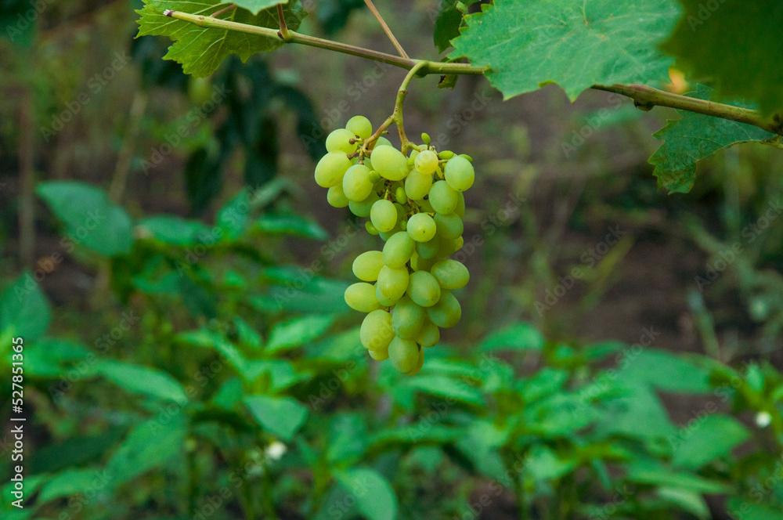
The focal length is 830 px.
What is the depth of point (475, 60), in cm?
47.9
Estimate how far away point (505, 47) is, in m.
0.491
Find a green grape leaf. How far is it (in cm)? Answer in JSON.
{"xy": [696, 144], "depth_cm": 54.5}
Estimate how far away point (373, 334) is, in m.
0.570
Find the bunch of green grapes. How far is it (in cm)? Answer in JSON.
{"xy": [407, 236], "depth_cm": 54.0}
